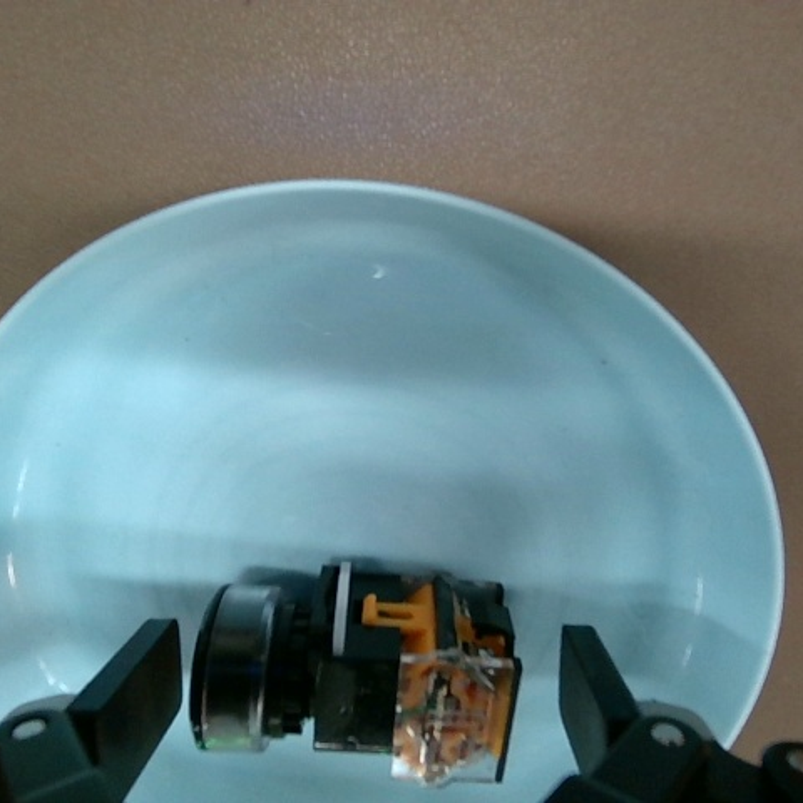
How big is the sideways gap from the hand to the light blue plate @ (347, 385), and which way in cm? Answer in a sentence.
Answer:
For the fingers to line up with the light blue plate @ (347, 385), the hand should shift 0.5 cm left.
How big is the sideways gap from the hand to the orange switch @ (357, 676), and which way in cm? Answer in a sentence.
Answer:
For the fingers to line up with the orange switch @ (357, 676), the hand should shift 0.2 cm left.
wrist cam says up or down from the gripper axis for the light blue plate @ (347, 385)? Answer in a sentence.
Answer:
As shown by the wrist cam, the gripper reaches the light blue plate @ (347, 385) in aim by moving up.
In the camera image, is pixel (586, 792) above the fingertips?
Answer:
No.
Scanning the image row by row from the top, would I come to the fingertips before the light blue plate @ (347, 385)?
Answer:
No.
